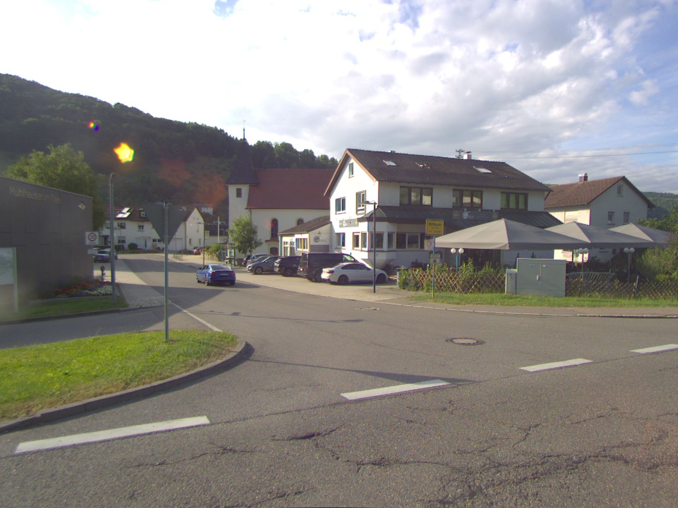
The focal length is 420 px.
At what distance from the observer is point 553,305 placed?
46.3ft

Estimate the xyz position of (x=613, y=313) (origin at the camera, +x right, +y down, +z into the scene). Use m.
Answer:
(8.15, 1.71, 12.56)

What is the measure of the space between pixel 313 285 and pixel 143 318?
12.9 meters

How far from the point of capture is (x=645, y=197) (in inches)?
1729

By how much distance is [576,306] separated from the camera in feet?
44.2

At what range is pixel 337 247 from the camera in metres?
37.8

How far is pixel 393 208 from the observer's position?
1209 inches

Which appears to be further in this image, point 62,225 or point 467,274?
point 62,225

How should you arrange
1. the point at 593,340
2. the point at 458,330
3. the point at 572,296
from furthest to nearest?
the point at 572,296 > the point at 458,330 > the point at 593,340

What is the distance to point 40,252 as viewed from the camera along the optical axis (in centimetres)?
2245

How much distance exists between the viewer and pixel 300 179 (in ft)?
216

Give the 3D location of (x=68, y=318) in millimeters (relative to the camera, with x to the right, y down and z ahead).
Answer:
(-8581, 1984, 13076)

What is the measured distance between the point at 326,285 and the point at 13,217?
16.1 m

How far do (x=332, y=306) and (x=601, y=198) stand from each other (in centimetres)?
3911

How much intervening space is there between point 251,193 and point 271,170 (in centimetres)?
539

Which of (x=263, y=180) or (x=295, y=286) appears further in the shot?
(x=263, y=180)

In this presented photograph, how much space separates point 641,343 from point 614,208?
42.0 m

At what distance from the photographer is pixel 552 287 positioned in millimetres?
17542

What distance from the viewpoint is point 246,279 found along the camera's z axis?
2961cm

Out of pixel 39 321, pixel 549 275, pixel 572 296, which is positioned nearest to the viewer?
pixel 39 321

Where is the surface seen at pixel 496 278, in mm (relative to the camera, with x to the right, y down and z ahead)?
(7158, 1088, 19116)

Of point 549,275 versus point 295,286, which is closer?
point 549,275

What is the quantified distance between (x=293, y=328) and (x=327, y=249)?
30295mm
